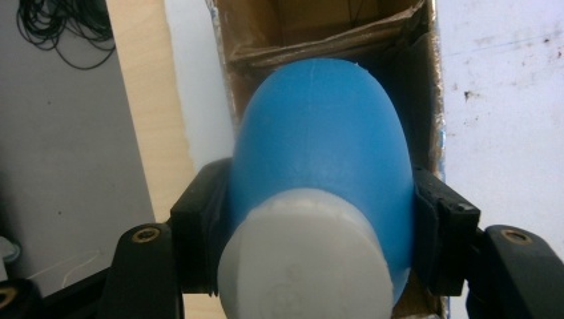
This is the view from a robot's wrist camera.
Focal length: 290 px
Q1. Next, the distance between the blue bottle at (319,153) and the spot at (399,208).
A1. I get 2.9 cm.

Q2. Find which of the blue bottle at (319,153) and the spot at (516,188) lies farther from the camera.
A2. My answer is the spot at (516,188).

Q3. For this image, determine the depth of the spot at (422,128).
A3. I'd say 15.2 cm.

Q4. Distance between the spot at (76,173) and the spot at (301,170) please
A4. Roughly 138.6 cm in a straight line.

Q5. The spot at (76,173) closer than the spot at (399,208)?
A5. no

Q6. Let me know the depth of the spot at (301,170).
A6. Maybe 7.3 cm.

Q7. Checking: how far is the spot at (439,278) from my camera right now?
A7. Roughly 7.6 cm.

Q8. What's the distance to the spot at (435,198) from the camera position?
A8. Around 7.8 cm.

